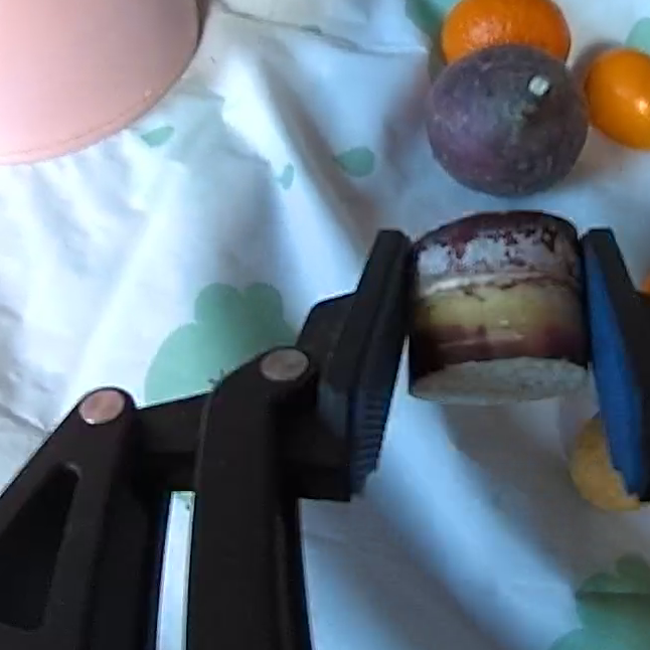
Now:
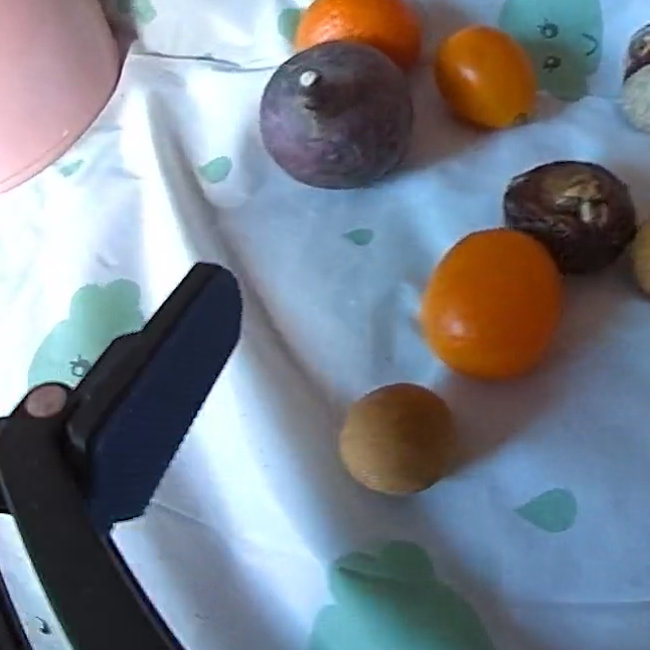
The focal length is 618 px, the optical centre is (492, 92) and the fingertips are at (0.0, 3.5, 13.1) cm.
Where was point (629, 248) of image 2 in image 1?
out of view
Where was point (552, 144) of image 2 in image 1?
out of view
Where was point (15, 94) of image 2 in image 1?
[104, 38]
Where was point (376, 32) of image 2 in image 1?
[544, 40]
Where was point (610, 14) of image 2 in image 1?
out of view
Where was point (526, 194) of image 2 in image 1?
out of view
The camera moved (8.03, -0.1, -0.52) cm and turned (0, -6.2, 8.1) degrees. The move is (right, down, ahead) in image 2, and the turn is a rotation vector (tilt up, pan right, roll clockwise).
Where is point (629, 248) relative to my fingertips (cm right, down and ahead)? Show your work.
Match in image 1: out of view, so can't triangulate
Depth ≈ 17.0 cm
Right of the camera ≈ 3.9 cm
Down from the camera ≈ 4.4 cm
Offset = (right, down, depth) - fingertips = (3.9, 4.4, 17.0) - (0.0, 3.5, 13.1) = (3.9, 0.9, 3.9) cm
Between the fingers? no
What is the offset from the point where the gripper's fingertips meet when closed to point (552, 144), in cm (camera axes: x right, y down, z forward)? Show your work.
Match in image 1: out of view, so can't triangulate
Depth ≈ 22.2 cm
Right of the camera = (x - centre x) × depth / focal length = (552 - 492) × 22.2 / 618 = 2.2 cm
Down from the camera = (y - centre y) × depth / focal length = (144 - 92) × 22.2 / 618 = 1.9 cm
Offset = (right, down, depth) - fingertips = (2.2, 1.9, 22.2) - (0.0, 3.5, 13.1) = (2.2, -1.6, 9.1) cm
Between the fingers? no
